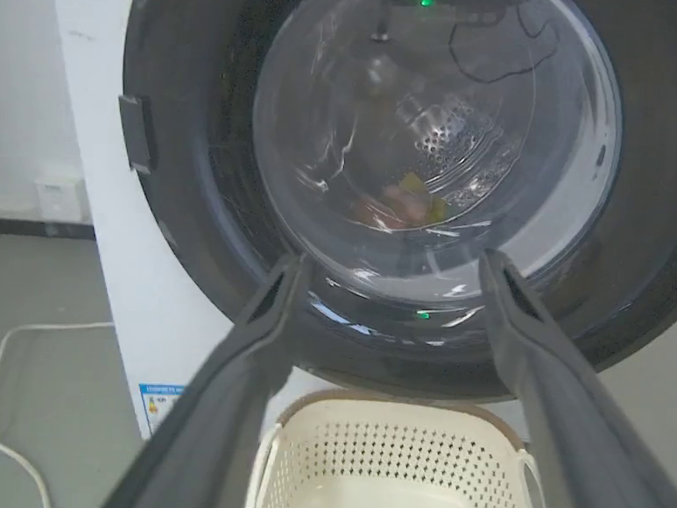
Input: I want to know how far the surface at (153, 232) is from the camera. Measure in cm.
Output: Its depth is about 45 cm.
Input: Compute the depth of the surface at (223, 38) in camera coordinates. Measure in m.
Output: Approximately 0.35 m.
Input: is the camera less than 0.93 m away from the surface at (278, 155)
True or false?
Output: True
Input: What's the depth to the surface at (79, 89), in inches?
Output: I'd estimate 15 in.
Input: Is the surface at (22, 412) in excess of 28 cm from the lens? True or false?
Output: True
